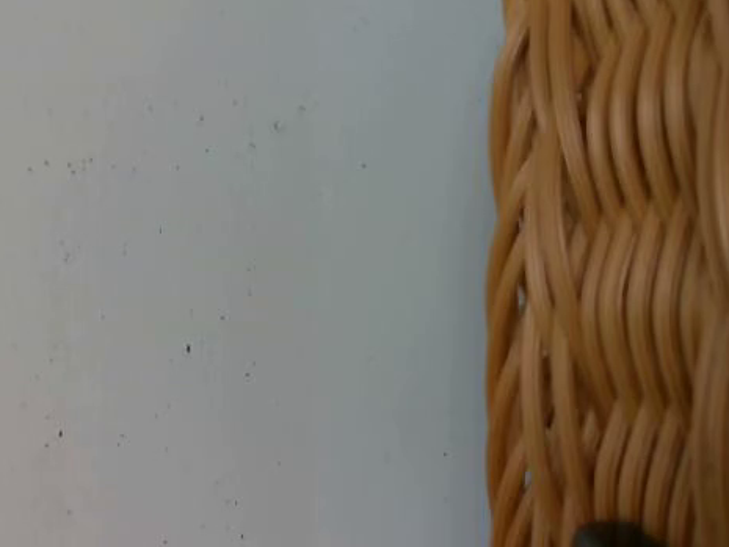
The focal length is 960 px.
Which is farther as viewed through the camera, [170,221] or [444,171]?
[444,171]

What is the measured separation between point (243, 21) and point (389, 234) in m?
0.070

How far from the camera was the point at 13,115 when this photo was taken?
0.211 metres

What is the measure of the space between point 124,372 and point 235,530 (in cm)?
5.0

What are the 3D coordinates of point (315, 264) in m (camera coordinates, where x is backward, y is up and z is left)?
(-0.258, 0.003, 0.013)

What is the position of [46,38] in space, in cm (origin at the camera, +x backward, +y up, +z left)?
(-21.7, 5.3, 7.2)

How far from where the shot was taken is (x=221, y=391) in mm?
237

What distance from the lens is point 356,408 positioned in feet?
0.864

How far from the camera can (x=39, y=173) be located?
21.4 centimetres

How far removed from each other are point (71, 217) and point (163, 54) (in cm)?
4.7

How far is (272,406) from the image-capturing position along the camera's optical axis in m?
0.246

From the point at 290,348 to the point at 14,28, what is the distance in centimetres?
10.1

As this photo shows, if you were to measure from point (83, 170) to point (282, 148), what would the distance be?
2.17 inches

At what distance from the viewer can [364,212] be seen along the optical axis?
0.884 feet

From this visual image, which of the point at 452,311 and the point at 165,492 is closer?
the point at 165,492

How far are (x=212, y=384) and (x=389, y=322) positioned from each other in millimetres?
60

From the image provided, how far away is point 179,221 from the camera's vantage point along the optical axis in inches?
9.17

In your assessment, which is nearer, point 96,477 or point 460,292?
point 96,477

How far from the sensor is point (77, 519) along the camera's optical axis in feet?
0.705

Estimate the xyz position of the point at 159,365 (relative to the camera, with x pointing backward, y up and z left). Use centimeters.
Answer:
(-22.7, -2.2, 4.9)

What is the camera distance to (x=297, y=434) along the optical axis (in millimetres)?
251
